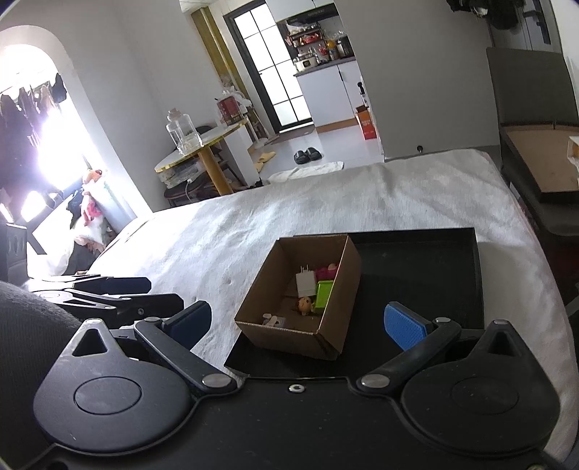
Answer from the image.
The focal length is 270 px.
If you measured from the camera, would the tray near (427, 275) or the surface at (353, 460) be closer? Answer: surface at (353, 460)
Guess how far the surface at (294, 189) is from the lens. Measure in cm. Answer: 88.8
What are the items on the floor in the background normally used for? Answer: The dark pair of shoes is normally worn on the feet to protect them.
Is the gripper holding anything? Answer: No, its jaws are empty.
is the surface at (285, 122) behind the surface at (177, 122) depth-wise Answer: Yep
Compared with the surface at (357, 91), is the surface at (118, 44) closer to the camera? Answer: Yep
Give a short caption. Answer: A black gripper reaches toward an open box of small objects on a table covered in pale cloth.
